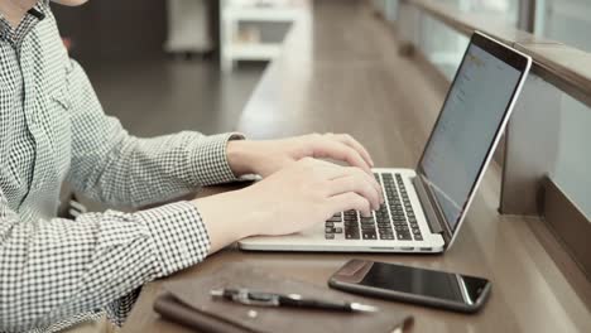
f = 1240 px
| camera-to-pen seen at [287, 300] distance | 1.08 meters |
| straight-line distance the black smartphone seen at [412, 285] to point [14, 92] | 0.53 meters |
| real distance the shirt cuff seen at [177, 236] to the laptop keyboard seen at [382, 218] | 0.24 meters |
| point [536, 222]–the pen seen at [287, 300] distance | 0.41 meters |
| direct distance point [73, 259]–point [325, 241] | 0.26 meters |
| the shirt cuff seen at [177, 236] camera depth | 1.18 meters |
